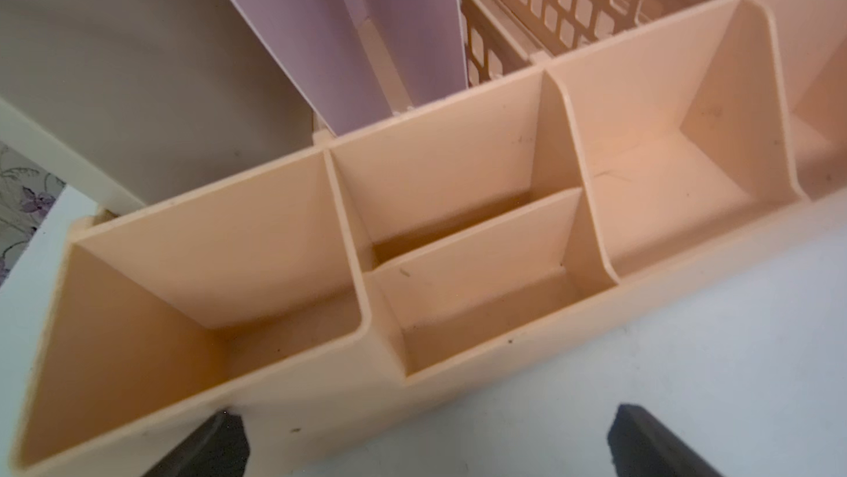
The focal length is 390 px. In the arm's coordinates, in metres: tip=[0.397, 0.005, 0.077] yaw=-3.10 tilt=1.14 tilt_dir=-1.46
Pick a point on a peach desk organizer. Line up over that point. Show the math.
Peach desk organizer: at (481, 284)
Going straight down, the gripper lands at: (455, 464)
Error right in the picture: about 0.015 m
Error up in the picture: about 0.054 m
Picture right, in the arm's axes = (cos(yaw), sin(yaw)) = (cos(-3.10), sin(-3.10)) = (-0.999, -0.042)
Picture up, in the arm's axes = (-sin(yaw), cos(yaw)) = (0.042, -0.999)
Move = error right * picture right + error up * picture up = 0.015 * (-0.999, -0.042) + 0.054 * (0.042, -0.999) = (-0.013, -0.055) m
Target = tip + move = (0.397, 0.005) + (-0.013, -0.055) = (0.384, -0.050) m
Length of the move = sqrt((-0.013)^2 + (-0.055)^2) = 0.057 m
Lined up to begin with (within 0.02 m)? 0.057 >= 0.02, so no
